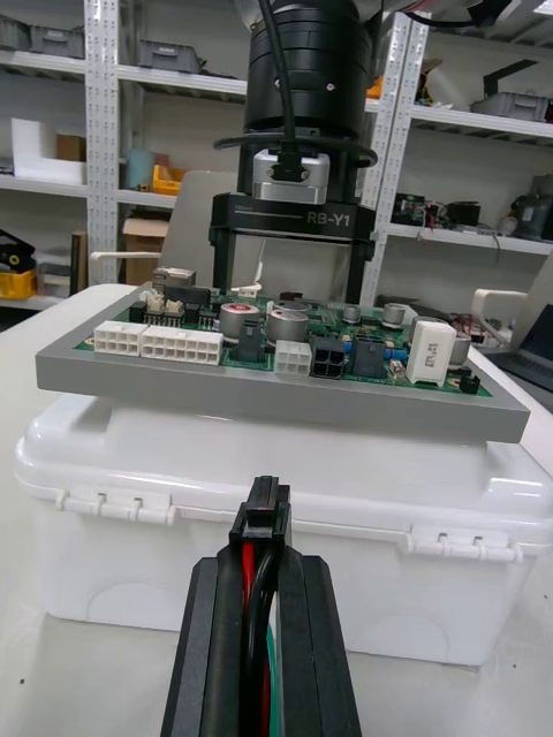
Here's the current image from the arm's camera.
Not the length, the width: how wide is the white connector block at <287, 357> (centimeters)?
Something like 1.5 centimeters.
